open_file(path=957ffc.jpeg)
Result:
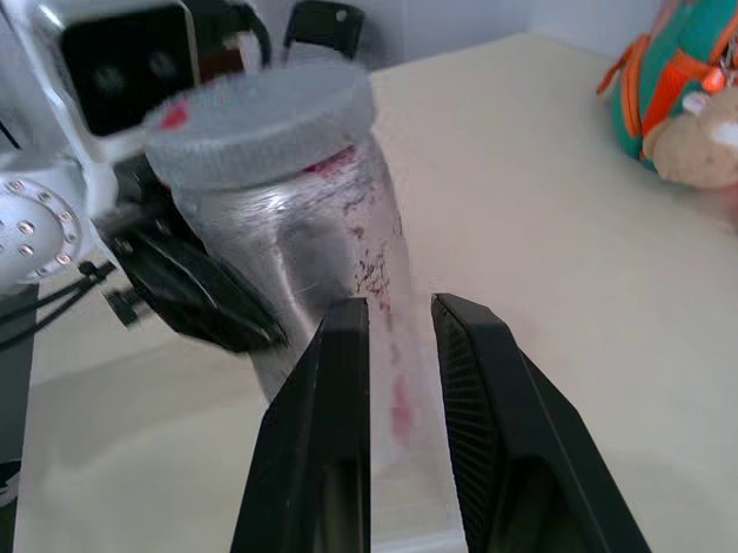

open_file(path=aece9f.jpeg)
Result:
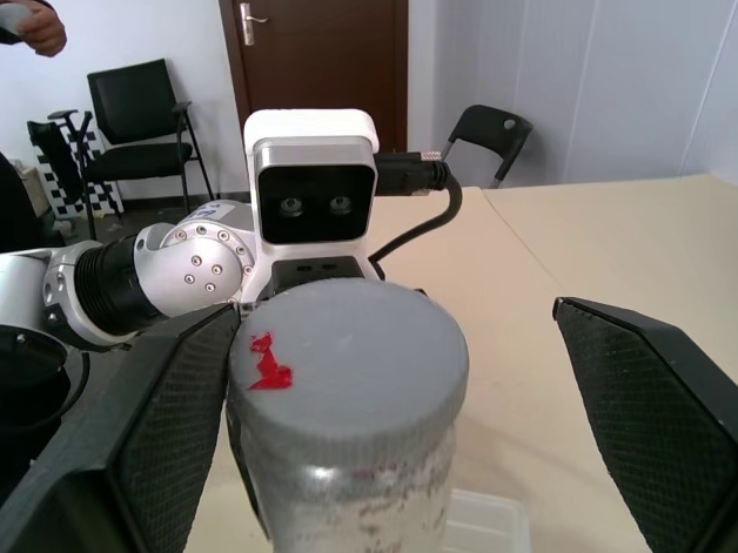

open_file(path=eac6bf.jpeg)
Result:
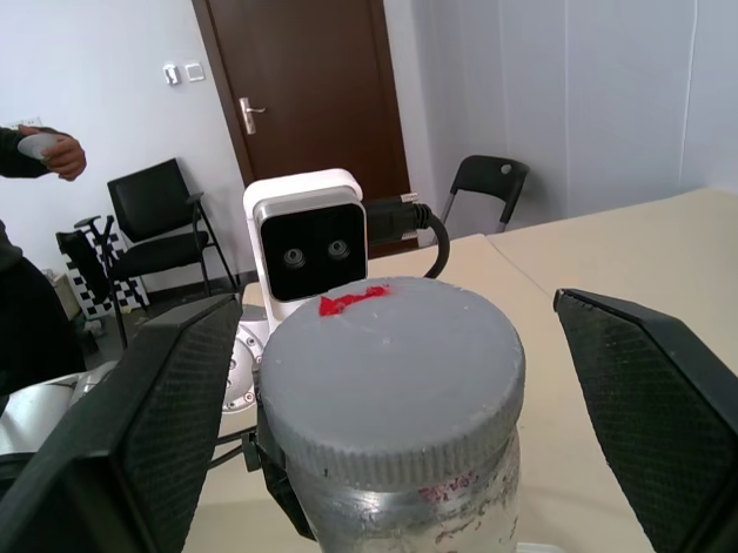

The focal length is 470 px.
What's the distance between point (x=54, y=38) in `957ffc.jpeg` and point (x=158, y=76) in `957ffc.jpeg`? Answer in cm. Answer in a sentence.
It's about 2.7 cm.

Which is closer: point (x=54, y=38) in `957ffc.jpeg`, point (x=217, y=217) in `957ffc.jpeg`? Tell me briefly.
Closer: point (x=217, y=217) in `957ffc.jpeg`

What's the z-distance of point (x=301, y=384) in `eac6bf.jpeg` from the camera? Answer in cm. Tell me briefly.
Around 7.5 cm.

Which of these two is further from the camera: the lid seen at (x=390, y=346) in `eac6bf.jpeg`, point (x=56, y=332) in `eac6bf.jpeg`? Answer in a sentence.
Point (x=56, y=332) in `eac6bf.jpeg` is more distant.

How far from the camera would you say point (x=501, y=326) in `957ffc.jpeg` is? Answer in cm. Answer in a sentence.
The depth is 7.8 cm.

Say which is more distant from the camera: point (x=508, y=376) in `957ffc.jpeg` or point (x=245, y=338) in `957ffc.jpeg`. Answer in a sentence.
The more distant is point (x=245, y=338) in `957ffc.jpeg`.

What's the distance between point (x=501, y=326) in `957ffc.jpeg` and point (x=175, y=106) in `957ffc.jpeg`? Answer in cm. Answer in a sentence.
It comes to 9.8 cm.

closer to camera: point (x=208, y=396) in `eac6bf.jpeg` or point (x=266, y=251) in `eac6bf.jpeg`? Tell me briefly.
Point (x=208, y=396) in `eac6bf.jpeg`, I think.

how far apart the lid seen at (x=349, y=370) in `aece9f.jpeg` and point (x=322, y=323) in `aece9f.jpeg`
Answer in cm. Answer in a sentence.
They're about 1.5 cm apart.

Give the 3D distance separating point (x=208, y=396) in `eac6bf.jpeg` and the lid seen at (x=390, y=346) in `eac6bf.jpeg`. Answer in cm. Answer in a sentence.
It's about 3.4 cm.

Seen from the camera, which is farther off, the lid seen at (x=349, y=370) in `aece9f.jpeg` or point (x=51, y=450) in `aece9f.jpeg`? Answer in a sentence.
The lid seen at (x=349, y=370) in `aece9f.jpeg` is the more distant one.

